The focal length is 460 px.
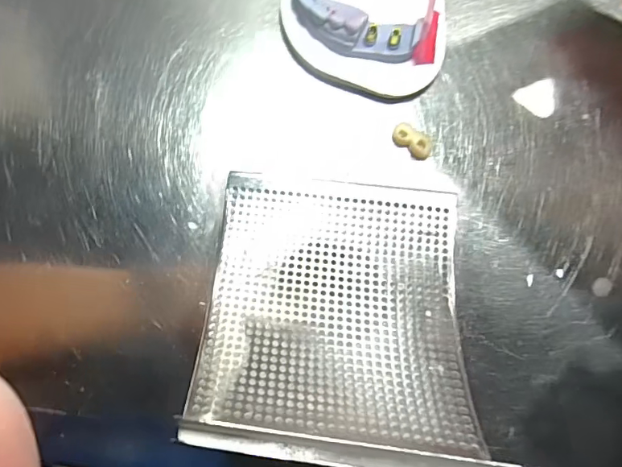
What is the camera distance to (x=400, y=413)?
16.3 centimetres

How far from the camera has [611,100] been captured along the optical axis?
22.2cm

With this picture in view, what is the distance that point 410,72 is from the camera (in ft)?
0.685

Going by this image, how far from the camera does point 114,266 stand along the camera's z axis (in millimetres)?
202

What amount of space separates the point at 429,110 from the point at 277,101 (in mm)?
67

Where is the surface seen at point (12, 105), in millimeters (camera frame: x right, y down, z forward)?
(-143, -61, 199)

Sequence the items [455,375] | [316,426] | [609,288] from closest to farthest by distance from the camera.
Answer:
[316,426] < [455,375] < [609,288]

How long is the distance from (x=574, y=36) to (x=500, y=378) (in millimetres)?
152

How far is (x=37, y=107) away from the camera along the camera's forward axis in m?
0.200

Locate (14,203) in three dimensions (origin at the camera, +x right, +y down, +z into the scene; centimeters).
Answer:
(-14.1, -1.4, 19.8)

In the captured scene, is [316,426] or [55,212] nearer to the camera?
[316,426]

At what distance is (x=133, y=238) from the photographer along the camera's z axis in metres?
0.202

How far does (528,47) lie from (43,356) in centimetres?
25.9

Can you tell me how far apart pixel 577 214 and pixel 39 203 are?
24.0 centimetres

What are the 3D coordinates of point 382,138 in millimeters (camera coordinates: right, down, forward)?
(30, -42, 215)

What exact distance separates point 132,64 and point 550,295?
213mm

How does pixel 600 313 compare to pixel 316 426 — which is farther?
pixel 600 313

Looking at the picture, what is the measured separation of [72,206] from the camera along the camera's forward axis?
20.0cm

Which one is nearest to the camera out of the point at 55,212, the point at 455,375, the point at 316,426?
the point at 316,426

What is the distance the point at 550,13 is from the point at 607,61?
0.031 meters

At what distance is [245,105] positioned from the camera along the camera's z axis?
209 mm

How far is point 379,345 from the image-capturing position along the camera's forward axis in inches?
7.18

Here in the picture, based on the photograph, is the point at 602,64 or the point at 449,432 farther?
the point at 602,64
